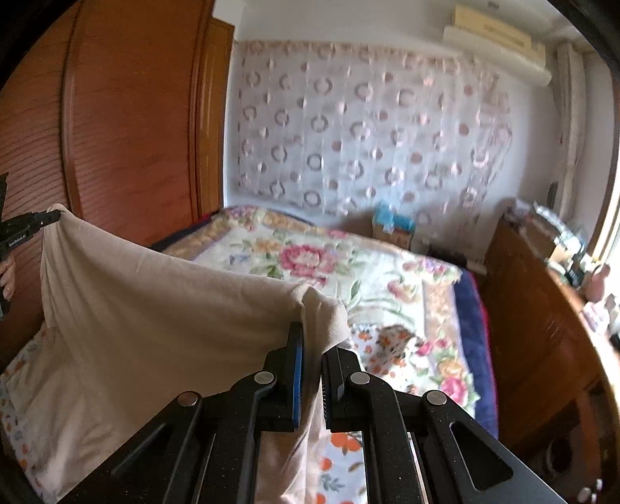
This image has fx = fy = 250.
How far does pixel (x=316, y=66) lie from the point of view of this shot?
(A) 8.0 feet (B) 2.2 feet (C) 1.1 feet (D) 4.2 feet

D

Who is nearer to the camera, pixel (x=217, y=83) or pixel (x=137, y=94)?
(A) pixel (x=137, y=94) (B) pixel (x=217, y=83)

A

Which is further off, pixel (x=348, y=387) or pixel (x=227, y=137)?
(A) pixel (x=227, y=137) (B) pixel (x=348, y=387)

A

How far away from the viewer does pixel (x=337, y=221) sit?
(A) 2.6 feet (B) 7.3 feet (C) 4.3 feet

C

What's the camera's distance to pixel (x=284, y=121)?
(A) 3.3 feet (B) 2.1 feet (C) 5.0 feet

C

